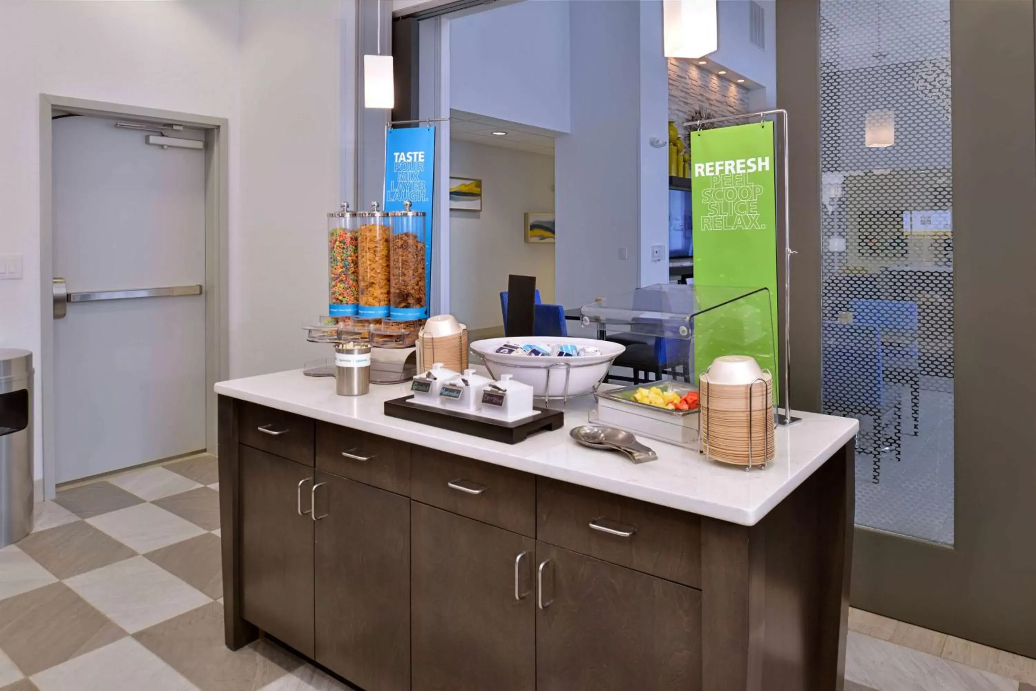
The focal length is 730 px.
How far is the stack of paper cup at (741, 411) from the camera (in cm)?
147.6
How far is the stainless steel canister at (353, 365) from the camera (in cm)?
219.9
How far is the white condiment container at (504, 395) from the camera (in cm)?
173.7
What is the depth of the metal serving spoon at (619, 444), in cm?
160.7
